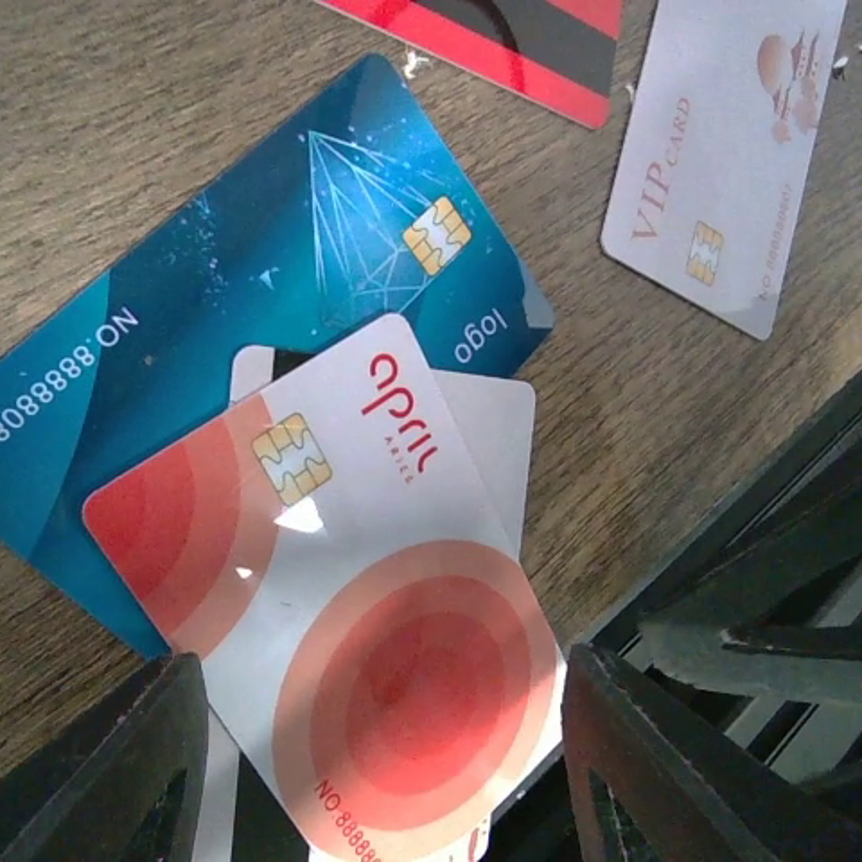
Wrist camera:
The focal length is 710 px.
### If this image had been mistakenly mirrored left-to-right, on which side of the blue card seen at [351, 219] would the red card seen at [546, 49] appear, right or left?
left

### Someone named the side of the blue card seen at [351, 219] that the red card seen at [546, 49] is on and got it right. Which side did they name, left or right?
right

